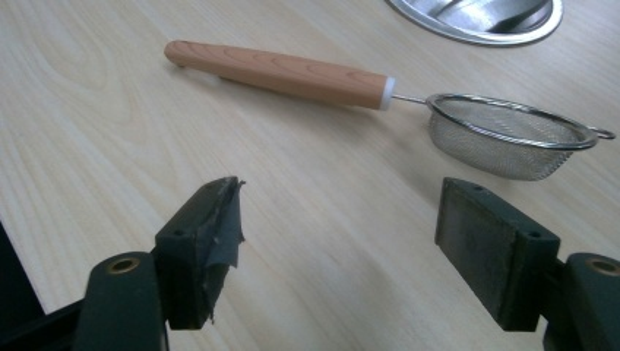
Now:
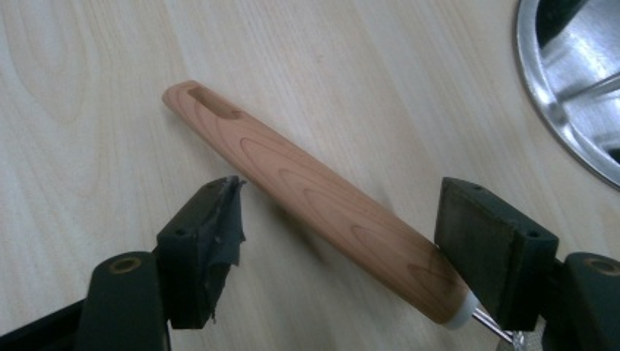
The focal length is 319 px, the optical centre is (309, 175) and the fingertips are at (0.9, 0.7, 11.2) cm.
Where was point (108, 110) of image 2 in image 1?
[126, 75]
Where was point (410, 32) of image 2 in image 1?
out of view
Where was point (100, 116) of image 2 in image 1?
[121, 80]
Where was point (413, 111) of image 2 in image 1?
[329, 34]
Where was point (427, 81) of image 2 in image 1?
[331, 17]
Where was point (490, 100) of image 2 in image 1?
[374, 18]
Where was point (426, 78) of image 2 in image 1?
[329, 16]
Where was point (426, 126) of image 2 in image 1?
[340, 39]
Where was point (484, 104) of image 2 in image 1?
[371, 21]
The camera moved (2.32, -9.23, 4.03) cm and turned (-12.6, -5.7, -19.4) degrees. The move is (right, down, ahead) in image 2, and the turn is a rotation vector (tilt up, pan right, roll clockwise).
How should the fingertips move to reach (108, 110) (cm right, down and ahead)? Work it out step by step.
In image 1: (126, 75)
Lens distortion: small
Without the rotation = (126, 75) rotated by (12.6, 5.7, 19.4) degrees = (205, -57)
Disparity in y = -57 - 110 = -167 px
Pixels from centre = -57 - 175 = -232 px
Depth = (focal length * move down - pixels from centre * move ahead) / disparity = (319 * (-9.23) - (-232) * 4.03) / (-167) = (-2944.37 - (-934.96)) / (-167) = -2009.41 / (-167) = 12.0 cm
Right of the camera = (x - centre x) * depth / focal length = (108 - 309) * 12.0 / 319 = -7.6 cm
Down from the camera = (y - centre y) * depth / focal length = (110 - 175) * 12.0 / 319 = -2.4 cm
Offset = (right, down, depth) - fingertips = (-7.6, -2.4, 12.0) - (0.9, 0.7, 11.2) = (-8.5, -3.1, 0.8) cm
Between the fingers? no
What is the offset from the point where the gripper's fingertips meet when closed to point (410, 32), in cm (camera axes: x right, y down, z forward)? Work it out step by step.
In image 1: out of view, so can't triangulate
Depth by eye ≈ 14.6 cm
Right of the camera = (x - centre x) * depth / focal length = (410 - 309) * 14.6 / 319 = 4.6 cm
Down from the camera = (y - centre y) * depth / focal length = (32 - 175) * 14.6 / 319 = -6.5 cm
Offset = (right, down, depth) - fingertips = (4.6, -6.5, 14.6) - (0.9, 0.7, 11.2) = (3.7, -7.2, 3.4) cm
Between the fingers? no
